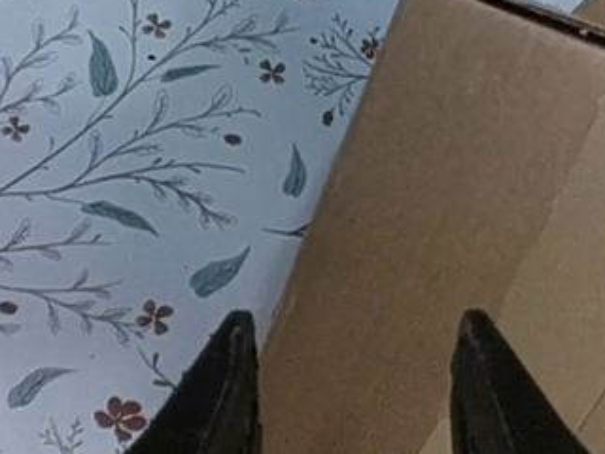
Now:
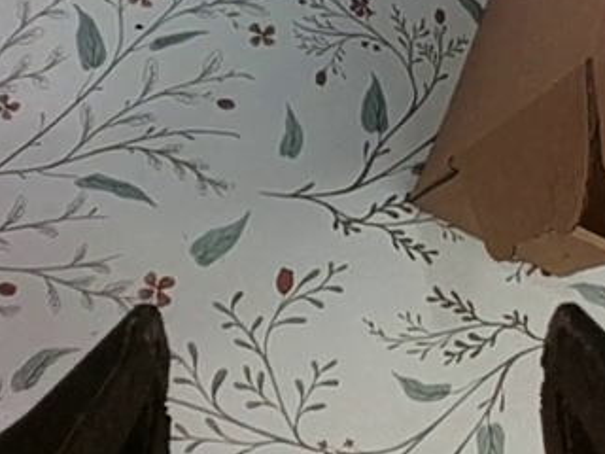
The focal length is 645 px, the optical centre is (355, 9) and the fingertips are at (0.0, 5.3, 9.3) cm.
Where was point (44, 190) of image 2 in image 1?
[50, 213]
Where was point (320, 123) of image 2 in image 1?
[324, 164]
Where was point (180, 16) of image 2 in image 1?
[192, 48]
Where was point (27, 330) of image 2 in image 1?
[26, 348]
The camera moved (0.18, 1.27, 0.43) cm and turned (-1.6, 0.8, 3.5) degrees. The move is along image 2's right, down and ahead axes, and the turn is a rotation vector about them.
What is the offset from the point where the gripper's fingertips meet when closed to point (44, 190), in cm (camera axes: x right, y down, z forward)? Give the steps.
Match in image 1: (50, 213)
Lens distortion: too large to triangulate
Depth by eye ≈ 24.3 cm
Right of the camera ≈ -13.1 cm
Down from the camera ≈ 7.6 cm
Offset = (right, down, depth) − fingertips = (-13.1, 7.6, 24.3) − (0.0, 5.3, 9.3) = (-13.1, 2.3, 15.0) cm
Between the fingers? no
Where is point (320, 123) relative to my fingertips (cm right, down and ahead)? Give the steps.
Match in image 1: (324, 164)
Lens distortion: too large to triangulate
Depth by eye ≈ 30.2 cm
Right of the camera = (x − centre x) × depth / focal length = (320 − 355) × 30.2 / 645 = -1.6 cm
Down from the camera = (y − centre y) × depth / focal length = (123 − 9) × 30.2 / 645 = 5.3 cm
Offset = (right, down, depth) − fingertips = (-1.6, 5.3, 30.2) − (0.0, 5.3, 9.3) = (-1.6, 0.0, 20.9) cm
Between the fingers? no
